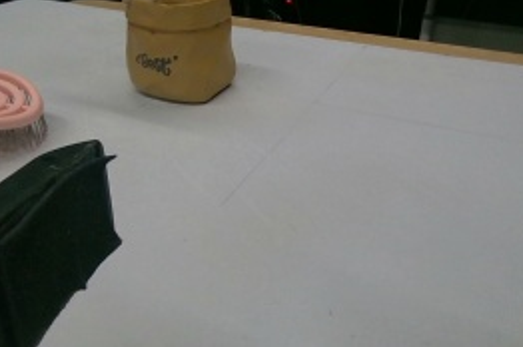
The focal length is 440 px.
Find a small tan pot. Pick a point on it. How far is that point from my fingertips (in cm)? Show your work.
Where the fingertips would meet: pixel (320, 168), depth: about 11.2 cm
Small tan pot: pixel (180, 56), depth: about 31.2 cm
Ahead = object depth - fingertip depth = 31.2 - 11.2 = 20.0 cm
Right of the fingertips: about -8.5 cm
Down from the fingertips: about -6.9 cm
Total distance = sqrt(ahead^2 + right^2 + down^2) = sqrt(20.0^2 + (-8.5)^2 + (-6.9)^2) = 22.8 cm
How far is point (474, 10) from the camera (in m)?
1.623
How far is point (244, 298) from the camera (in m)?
0.181
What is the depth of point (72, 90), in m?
0.356
